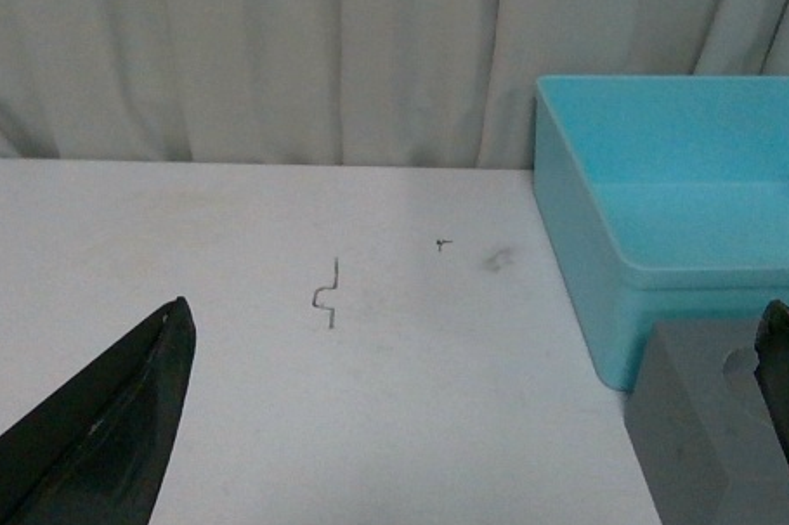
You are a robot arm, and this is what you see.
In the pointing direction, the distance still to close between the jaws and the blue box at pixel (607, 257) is 9.0 in.
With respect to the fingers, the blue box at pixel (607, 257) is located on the right.
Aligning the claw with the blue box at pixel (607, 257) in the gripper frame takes 4.3 in to the right and 6.7 in down.
